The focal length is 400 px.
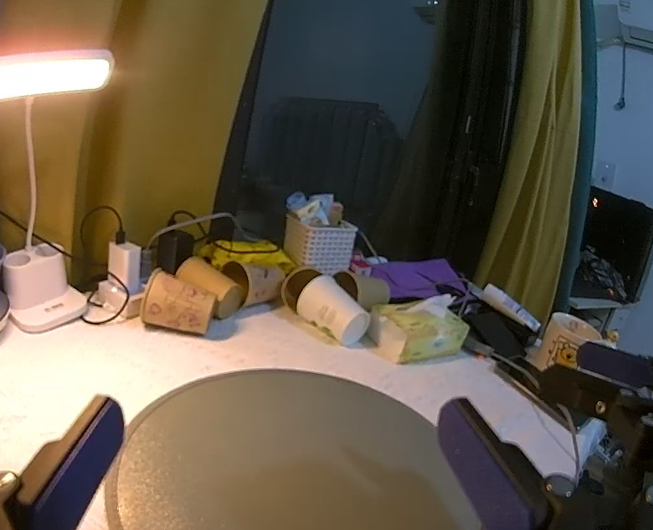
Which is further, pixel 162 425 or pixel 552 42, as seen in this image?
pixel 552 42

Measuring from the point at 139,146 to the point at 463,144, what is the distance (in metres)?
1.025

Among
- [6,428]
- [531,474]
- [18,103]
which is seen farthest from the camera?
[18,103]

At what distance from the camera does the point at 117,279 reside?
46.7cm

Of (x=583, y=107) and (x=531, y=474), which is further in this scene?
(x=583, y=107)

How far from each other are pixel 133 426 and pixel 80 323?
206 mm

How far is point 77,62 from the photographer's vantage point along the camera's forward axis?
10.59 inches

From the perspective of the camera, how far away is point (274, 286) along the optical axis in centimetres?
58.5

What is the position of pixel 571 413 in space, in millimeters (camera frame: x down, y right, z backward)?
(188, 336, -427)

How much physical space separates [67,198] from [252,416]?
0.360 metres

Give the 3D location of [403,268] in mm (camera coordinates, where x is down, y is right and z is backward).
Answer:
(6, 153, -768)

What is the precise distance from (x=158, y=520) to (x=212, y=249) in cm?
47.0

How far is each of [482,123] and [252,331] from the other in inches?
41.96

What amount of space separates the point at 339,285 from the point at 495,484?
52.4 cm

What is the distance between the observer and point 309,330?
1.812ft

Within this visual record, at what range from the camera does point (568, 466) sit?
1.128 ft

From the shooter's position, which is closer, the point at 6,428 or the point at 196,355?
the point at 6,428

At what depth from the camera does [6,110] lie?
0.320 meters

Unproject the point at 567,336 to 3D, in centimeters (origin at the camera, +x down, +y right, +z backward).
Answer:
(10.0, 37.4, -51.6)

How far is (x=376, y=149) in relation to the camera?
107.9cm

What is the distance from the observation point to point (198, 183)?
57.5cm

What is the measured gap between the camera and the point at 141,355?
1.307 ft

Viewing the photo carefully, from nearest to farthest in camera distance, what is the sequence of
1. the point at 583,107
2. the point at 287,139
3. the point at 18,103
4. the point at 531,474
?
the point at 531,474, the point at 18,103, the point at 287,139, the point at 583,107
